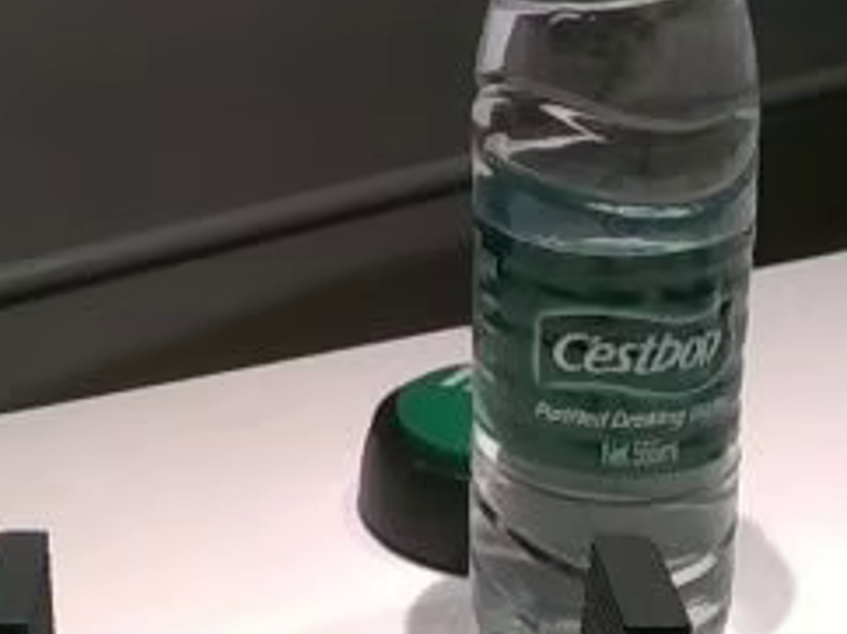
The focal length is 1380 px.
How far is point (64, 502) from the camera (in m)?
0.44
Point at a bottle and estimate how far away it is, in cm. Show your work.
Position in the image: (614, 124)
Edge pixels: (476, 215), (753, 218)
Size in pixels = √((753 - 476)² + (218 - 215)²) = 277 px
Actual size ≈ 5.9 cm
Depth = focal length · actual size / size in pixels = 1380 · 5.9 / 277 = 29.4 cm
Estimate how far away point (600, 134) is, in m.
0.29
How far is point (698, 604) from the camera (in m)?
0.32
